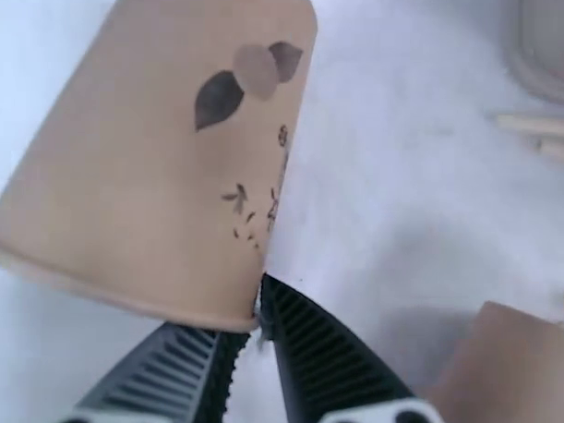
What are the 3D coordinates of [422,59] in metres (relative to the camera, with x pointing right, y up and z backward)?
(0.044, 0.048, -0.133)

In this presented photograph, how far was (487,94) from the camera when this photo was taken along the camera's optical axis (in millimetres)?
129

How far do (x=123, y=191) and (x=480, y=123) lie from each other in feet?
0.347

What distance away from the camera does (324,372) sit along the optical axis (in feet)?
0.288

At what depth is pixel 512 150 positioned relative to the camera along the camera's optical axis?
12.7cm

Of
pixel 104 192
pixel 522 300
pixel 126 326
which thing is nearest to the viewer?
pixel 104 192

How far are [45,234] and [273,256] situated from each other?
0.074 metres

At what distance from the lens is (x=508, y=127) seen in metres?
0.128

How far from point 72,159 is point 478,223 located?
0.113 meters

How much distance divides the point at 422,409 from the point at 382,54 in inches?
4.16

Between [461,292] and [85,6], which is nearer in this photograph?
[461,292]

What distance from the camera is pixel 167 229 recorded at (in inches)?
3.55

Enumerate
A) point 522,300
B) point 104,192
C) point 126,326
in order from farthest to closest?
1. point 126,326
2. point 522,300
3. point 104,192

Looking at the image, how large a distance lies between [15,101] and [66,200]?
4.11 inches

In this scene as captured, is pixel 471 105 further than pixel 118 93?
Yes

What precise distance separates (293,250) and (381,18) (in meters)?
0.081

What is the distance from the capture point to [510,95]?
12.8 centimetres

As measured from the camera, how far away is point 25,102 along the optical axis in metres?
0.160

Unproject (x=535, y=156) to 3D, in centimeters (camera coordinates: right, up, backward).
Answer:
(7.6, 1.6, -12.6)

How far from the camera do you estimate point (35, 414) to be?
156 millimetres

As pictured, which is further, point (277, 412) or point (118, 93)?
point (277, 412)

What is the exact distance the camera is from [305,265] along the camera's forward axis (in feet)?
0.454

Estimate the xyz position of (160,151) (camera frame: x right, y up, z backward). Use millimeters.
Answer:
(-27, 13, -92)
